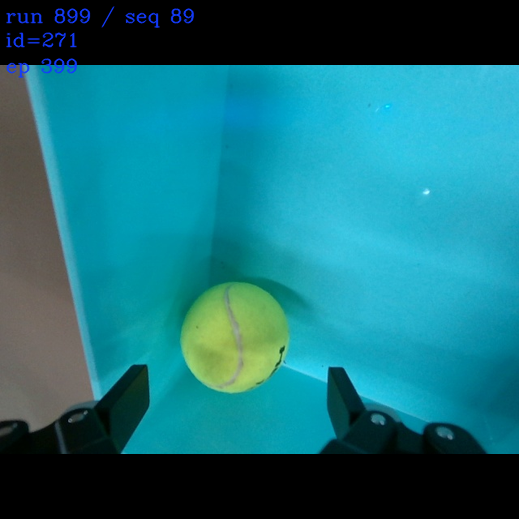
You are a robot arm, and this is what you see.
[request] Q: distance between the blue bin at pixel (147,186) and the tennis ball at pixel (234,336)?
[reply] About 3.4 inches
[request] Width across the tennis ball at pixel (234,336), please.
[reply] About 2.5 inches
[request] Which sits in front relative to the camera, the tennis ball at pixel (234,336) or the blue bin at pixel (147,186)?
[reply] The blue bin
